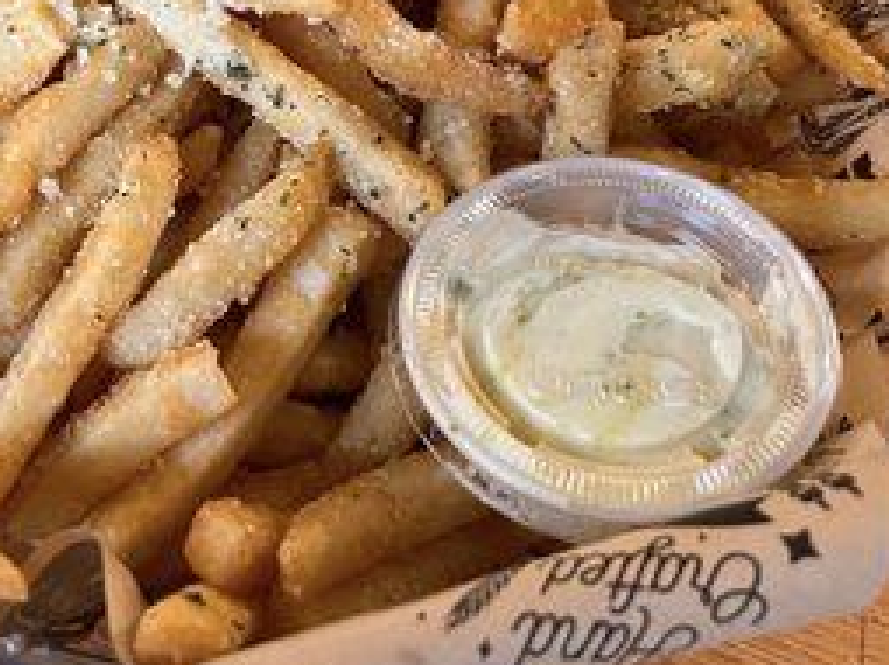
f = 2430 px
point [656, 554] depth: 33.2 centimeters
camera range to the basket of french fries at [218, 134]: 40.1 centimeters
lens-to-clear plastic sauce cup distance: 36.8 centimeters
